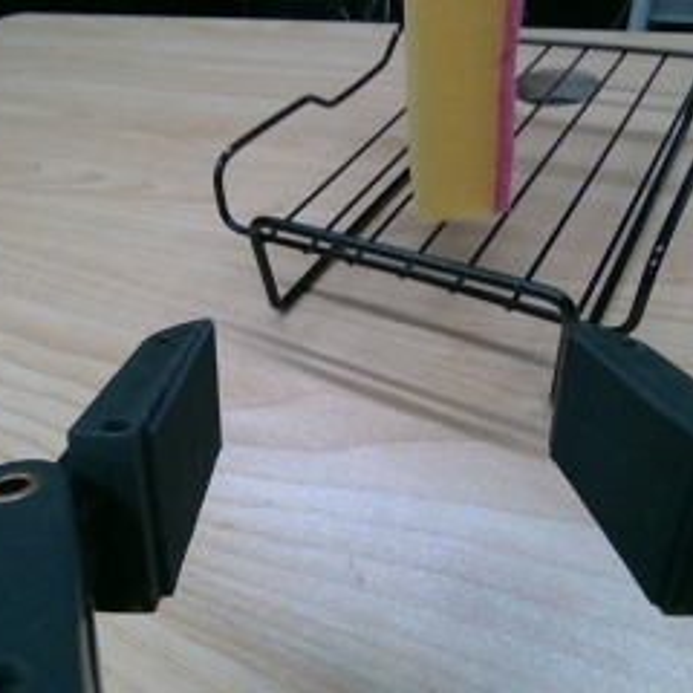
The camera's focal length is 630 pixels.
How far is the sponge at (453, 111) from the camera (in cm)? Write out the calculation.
Actual size ≈ 3.0 cm
Opposite edges: (408, 111), (512, 111)
Size in pixels = 512 − 408 = 104 px
Distance from the camera = focal length × actual size / size in pixels = 630 × 3.0 / 104 = 18.2 cm
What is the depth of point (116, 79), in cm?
45.0
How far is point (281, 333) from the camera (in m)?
0.23
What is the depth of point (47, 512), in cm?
6.1
